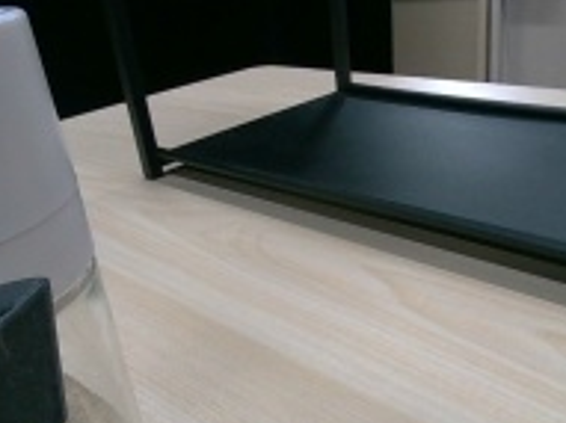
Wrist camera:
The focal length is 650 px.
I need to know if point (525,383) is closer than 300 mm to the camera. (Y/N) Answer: Y
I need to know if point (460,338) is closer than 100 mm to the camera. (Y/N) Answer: N
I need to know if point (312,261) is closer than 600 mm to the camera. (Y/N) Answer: Y
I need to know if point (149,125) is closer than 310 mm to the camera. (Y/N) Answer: N
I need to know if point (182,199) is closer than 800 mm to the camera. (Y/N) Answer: Y
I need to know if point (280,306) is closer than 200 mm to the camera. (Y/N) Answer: N
